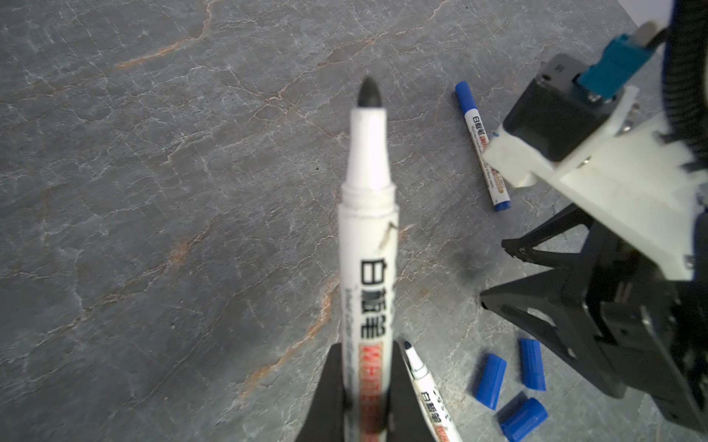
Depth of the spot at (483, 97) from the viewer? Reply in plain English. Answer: It's 28.6 cm away.
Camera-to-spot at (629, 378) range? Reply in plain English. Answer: Maybe 10.9 cm.
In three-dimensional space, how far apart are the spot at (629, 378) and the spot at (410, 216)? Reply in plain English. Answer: Estimated: 15.3 cm.
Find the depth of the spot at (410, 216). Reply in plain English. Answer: 22.6 cm or so.
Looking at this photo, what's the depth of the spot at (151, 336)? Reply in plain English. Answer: Depth: 16.6 cm.
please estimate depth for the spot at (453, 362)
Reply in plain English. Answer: Roughly 19.7 cm.
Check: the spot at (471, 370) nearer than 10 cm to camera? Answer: No
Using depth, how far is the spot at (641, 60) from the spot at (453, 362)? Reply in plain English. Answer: Best guess: 19.5 cm.
